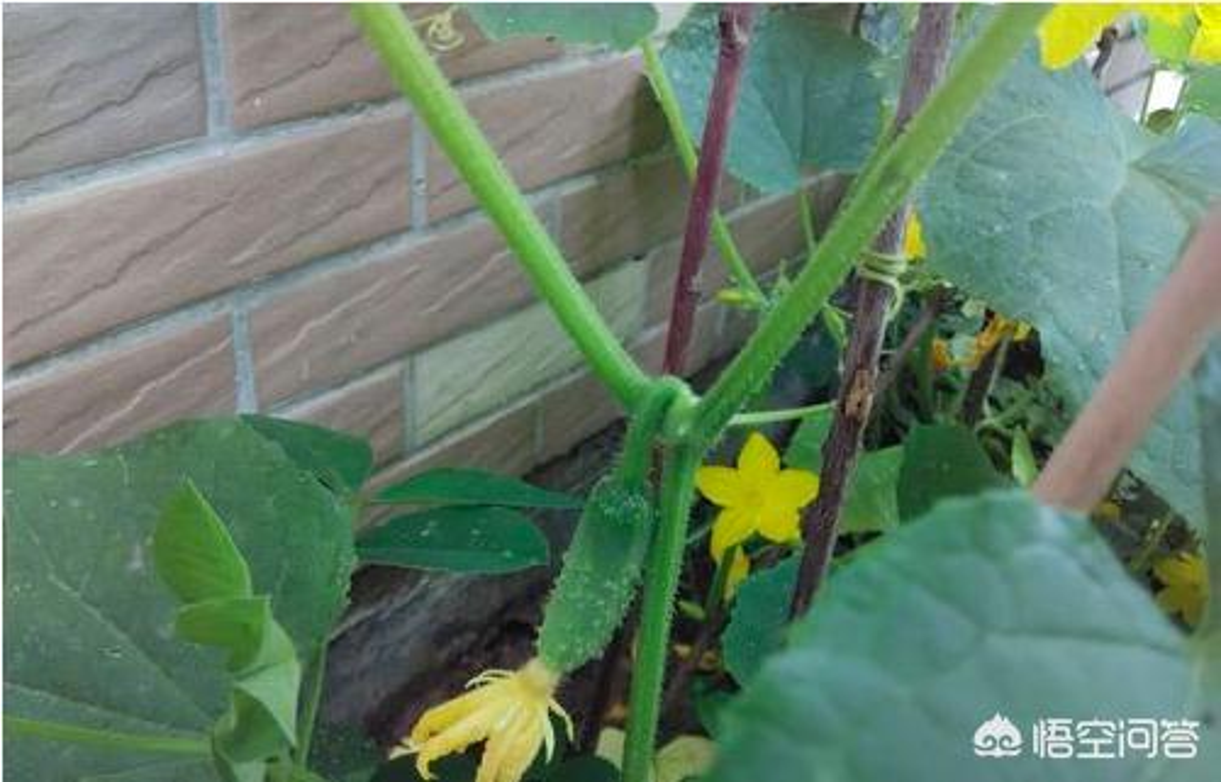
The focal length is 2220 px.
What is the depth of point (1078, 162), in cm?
76.1
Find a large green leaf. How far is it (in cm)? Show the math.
Location: (963, 658)
Edges: (729, 707), (1158, 615)
Size in pixels = √((1158 - 729)² + (707 - 615)²) = 439 px
True size ≈ 10.6 cm
Depth = focal length × true size / size in pixels = 2220 × 10.6 / 439 = 53.6 cm
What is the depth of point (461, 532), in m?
0.866
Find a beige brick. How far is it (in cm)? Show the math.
Location: (383, 310)
Edges: (254, 361), (515, 259)
Size in pixels = √((515 - 254)² + (361 - 259)²) = 280 px
True size ≈ 13.2 cm
Depth = focal length × true size / size in pixels = 2220 × 13.2 / 280 = 104.7 cm
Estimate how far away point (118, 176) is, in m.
0.881
